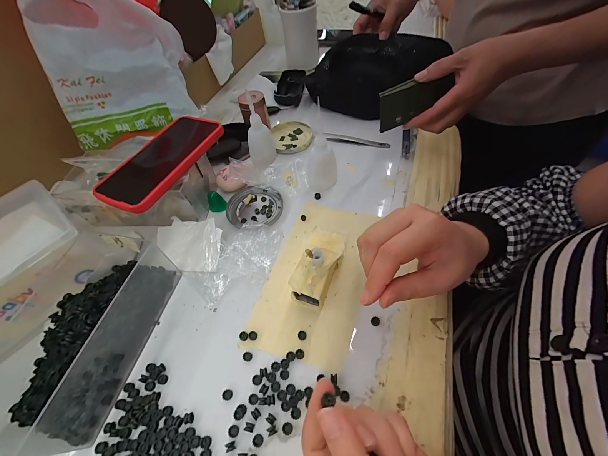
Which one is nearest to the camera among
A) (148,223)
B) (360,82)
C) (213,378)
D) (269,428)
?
(269,428)

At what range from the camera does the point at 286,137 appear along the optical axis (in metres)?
0.467

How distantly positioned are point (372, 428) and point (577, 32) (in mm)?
458

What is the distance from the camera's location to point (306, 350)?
25.8 centimetres

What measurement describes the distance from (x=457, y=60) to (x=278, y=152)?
27.0cm

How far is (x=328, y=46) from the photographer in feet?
2.291

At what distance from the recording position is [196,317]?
0.952 feet

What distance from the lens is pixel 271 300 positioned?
0.292 meters

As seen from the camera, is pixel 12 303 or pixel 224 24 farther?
pixel 224 24

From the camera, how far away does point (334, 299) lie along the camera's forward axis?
0.286m

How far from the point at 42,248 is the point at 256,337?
233 mm

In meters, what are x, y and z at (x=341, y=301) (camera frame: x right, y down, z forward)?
(0.041, 0.080, 0.283)

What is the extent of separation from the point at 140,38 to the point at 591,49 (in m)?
0.613

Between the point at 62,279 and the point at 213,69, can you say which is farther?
the point at 213,69

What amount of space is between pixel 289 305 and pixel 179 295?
5.19 inches

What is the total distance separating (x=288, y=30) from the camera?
570 millimetres

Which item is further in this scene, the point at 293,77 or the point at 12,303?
the point at 293,77

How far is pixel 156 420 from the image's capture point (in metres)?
0.233

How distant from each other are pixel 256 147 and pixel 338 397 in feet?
1.122

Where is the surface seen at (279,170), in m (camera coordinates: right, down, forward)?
(-0.038, -0.092, 0.416)

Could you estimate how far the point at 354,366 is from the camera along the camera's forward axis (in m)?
0.247

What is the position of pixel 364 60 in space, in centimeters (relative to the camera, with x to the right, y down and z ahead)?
(10.3, -28.2, 43.9)

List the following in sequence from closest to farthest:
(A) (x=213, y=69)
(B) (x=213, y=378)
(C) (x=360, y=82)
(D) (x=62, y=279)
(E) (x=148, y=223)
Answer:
(B) (x=213, y=378)
(D) (x=62, y=279)
(E) (x=148, y=223)
(C) (x=360, y=82)
(A) (x=213, y=69)
